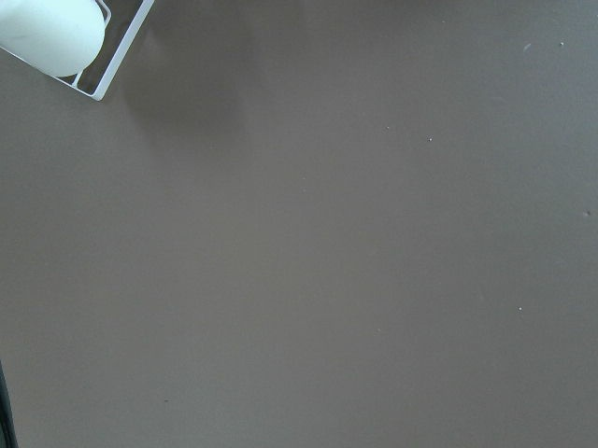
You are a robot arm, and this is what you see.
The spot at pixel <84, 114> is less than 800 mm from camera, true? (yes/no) Yes
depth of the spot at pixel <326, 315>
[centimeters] About 42.3 cm from the camera.
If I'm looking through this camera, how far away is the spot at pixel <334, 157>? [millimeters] Close to 427 mm.
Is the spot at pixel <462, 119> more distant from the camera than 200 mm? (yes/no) Yes
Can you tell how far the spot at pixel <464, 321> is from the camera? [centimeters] It's roughly 41.2 cm from the lens.
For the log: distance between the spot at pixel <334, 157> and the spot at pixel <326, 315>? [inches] 6.1 in or so.
